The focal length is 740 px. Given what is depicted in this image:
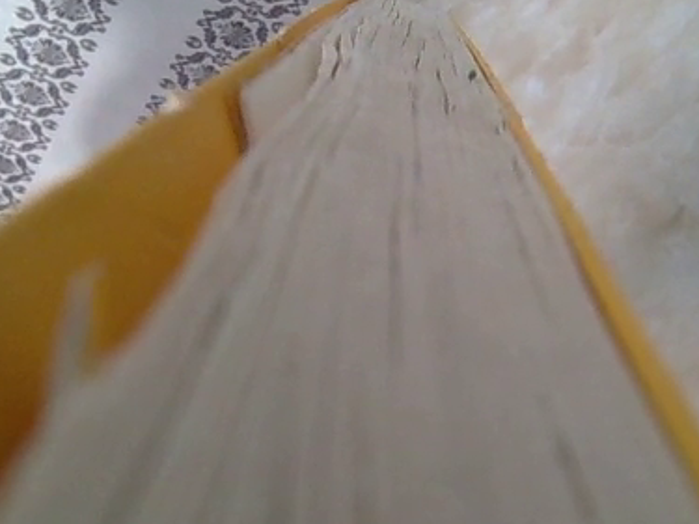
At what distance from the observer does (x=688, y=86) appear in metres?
0.32

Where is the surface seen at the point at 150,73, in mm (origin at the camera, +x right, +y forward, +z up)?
(-190, 734, 178)

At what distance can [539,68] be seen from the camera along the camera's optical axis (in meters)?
0.41

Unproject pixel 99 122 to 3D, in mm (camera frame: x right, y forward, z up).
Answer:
(-255, 786, 142)

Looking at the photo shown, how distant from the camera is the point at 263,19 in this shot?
26.90 inches

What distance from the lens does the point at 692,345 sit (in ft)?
0.88

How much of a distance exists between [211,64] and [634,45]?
1.521ft

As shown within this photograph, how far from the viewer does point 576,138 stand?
1.195ft

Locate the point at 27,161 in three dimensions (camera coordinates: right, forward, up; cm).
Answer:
(-35.0, 83.2, 10.8)

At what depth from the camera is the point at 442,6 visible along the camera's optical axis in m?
0.53

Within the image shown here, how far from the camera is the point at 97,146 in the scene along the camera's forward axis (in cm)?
81.2

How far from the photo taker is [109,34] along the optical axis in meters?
0.70

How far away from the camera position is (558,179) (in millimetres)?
366
